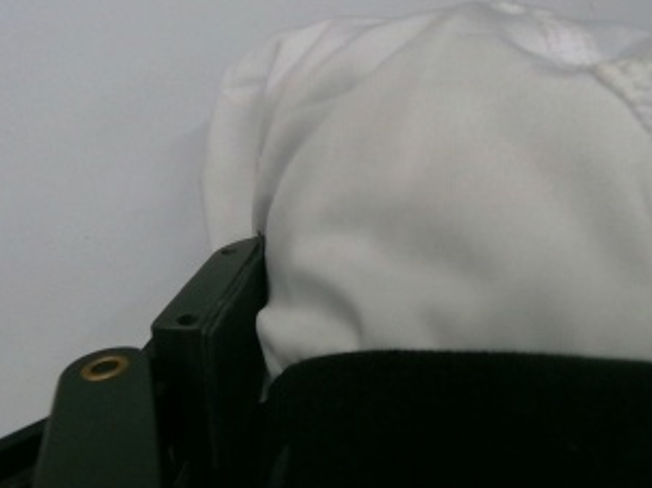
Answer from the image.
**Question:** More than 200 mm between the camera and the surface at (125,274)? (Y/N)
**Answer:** N

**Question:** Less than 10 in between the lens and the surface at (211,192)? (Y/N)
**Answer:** Y

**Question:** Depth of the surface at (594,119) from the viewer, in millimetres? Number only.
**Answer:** 75

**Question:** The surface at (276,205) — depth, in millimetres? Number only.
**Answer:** 94

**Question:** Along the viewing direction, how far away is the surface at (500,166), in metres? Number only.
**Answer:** 0.075

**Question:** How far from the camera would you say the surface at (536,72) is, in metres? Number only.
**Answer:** 0.080

